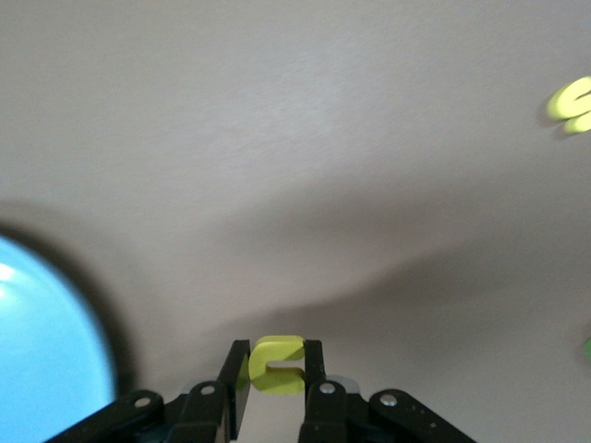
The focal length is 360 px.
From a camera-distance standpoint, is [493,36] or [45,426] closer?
[493,36]

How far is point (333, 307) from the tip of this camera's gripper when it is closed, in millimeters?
57

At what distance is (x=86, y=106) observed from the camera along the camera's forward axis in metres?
0.203

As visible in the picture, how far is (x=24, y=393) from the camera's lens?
9.08 inches

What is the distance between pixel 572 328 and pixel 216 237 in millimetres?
209

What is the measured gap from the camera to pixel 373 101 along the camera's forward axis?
0.189 m

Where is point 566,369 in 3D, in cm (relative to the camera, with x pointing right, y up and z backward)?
(15.5, -8.3, -20.5)

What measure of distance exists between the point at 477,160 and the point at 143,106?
0.186 meters

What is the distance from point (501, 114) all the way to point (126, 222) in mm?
217

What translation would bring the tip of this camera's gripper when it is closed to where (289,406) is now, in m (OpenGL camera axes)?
(0.005, -0.051, -0.059)

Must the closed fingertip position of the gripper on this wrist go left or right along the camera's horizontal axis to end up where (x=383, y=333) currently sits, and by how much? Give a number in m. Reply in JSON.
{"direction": "right", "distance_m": 0.061}

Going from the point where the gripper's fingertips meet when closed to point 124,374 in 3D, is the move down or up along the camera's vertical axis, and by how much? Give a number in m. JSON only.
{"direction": "down", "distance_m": 0.033}

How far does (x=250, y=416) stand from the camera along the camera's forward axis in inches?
8.90

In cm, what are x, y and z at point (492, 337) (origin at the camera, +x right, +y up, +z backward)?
(11.2, -6.5, -20.5)

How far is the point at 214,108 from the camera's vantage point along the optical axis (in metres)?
0.197

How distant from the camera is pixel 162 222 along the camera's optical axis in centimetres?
21.0

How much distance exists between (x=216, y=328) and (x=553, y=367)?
19.9 centimetres

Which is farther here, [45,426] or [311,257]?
[45,426]

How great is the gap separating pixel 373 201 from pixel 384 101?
53mm

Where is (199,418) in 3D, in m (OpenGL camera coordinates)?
(-0.027, -0.053, -0.097)

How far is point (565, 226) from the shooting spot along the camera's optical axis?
0.192 meters

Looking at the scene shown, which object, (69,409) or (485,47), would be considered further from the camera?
(69,409)

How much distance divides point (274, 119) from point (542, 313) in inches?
7.30

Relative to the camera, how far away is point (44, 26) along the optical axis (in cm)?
19.7

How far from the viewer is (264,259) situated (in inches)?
8.21
